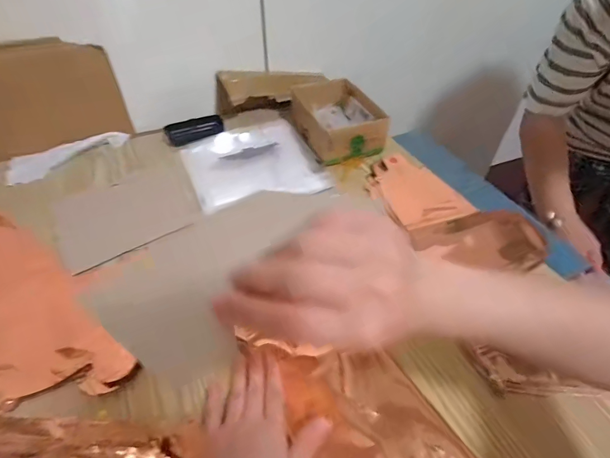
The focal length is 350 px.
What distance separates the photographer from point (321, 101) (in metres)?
0.75

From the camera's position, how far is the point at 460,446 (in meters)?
0.33

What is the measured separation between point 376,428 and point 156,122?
678 millimetres

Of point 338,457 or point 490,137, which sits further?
point 490,137

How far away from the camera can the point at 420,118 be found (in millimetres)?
1468

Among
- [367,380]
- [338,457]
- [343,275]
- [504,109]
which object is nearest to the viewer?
[343,275]

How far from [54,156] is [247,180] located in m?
0.36

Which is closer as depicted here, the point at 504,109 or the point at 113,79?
the point at 113,79

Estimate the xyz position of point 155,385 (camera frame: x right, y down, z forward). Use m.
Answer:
(-0.159, 0.166, 0.374)

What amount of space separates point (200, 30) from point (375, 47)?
1.02 meters

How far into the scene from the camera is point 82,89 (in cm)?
61.6

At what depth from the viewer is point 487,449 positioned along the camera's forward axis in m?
0.33

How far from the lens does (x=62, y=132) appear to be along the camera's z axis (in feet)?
2.15

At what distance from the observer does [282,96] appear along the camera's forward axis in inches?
29.25

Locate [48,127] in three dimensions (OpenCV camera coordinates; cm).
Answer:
(-46.9, -18.6, 64.3)

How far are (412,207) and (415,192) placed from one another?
0.03 metres

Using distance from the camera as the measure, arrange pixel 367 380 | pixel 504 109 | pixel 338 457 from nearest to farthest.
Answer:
pixel 338 457, pixel 367 380, pixel 504 109

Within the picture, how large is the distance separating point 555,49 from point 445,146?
2.612ft

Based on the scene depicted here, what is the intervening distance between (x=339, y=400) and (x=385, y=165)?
1.340 feet

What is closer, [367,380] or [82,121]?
[367,380]

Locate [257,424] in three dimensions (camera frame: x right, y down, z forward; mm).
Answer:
(-45, 186, 336)

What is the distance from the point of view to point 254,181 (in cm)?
59.1

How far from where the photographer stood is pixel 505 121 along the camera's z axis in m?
1.15
